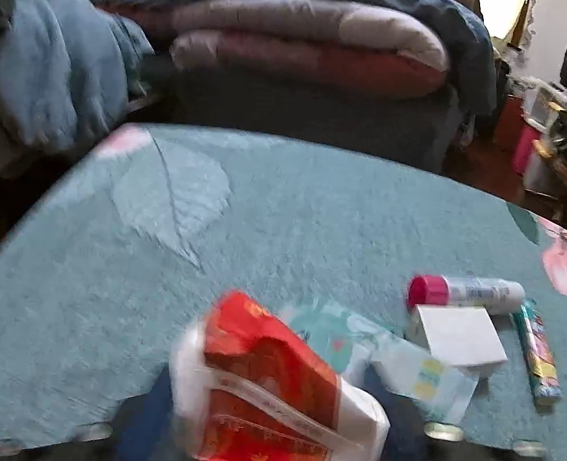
depth at the spot at pixel x=218, y=453: 3 inches
dist the spot at pixel x=35, y=273 to the spot at pixel x=172, y=324: 4 inches
the spot at pixel x=35, y=273 observed depth: 6 inches
camera range to the spot at pixel x=519, y=318: 7 inches
closer to viewer the spot at pixel x=413, y=53 vs the spot at pixel x=162, y=282: the spot at pixel x=162, y=282
more distant of the spot at pixel x=172, y=324 / the spot at pixel x=68, y=114: the spot at pixel x=68, y=114
spatial distance the spot at pixel x=68, y=114 to the spot at pixel x=413, y=53: 21 inches
spatial distance the spot at pixel x=519, y=318 to the spot at pixel x=218, y=453: 8 inches
